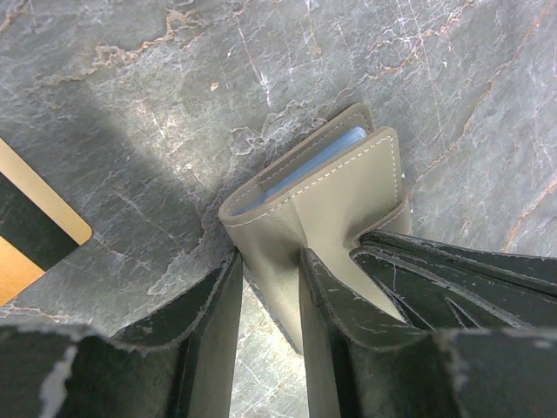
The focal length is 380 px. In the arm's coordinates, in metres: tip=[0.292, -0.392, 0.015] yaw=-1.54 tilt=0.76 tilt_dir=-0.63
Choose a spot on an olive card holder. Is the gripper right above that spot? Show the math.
Olive card holder: at (341, 183)
Spot straight below the gripper: (267, 257)
Error right in the image ≈ 0.024 m
Error up in the image ≈ 0.030 m
Image right, in the arm's axes = (cos(yaw), sin(yaw)) = (cos(-1.54), sin(-1.54)) = (0.031, -1.000)
Image up, in the arm's axes = (-sin(yaw), cos(yaw)) = (1.000, 0.031)
Move = error right * image right + error up * image up = 0.024 * (0.031, -1.000) + 0.030 * (1.000, 0.031) = (0.031, -0.023) m
Goal = tip + move = (0.292, -0.392) + (0.031, -0.023) = (0.323, -0.415) m
Distance to move = sqrt(0.031^2 + (-0.023)^2) = 0.039 m
Lined up (within 0.02 m)? 0.039 >= 0.02, so no
